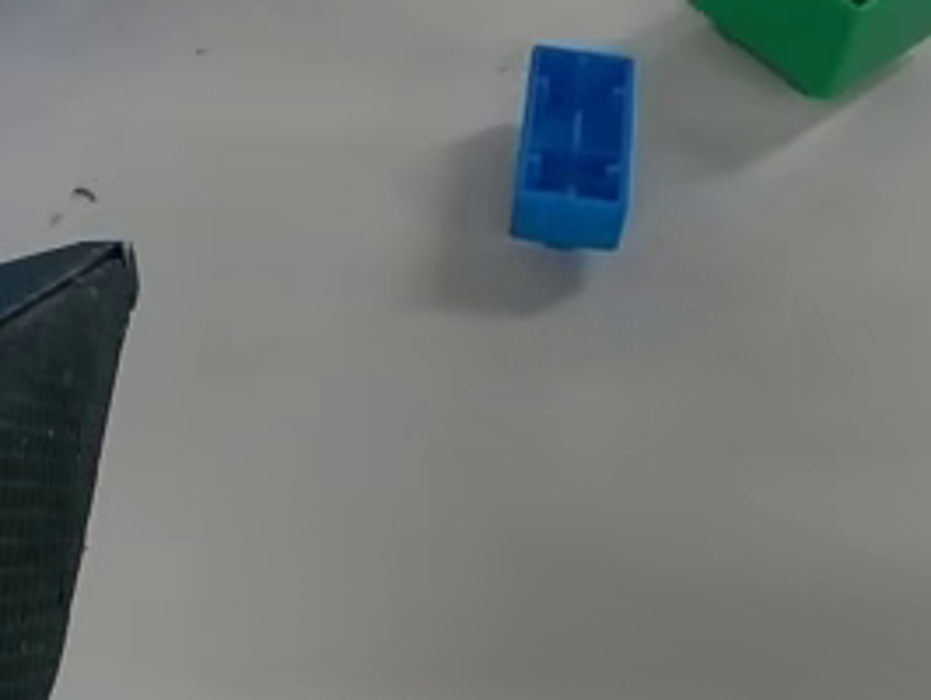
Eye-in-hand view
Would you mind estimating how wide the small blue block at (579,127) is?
The small blue block at (579,127): about 1.5 centimetres.
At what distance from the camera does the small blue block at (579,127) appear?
I'd say 19.6 centimetres.
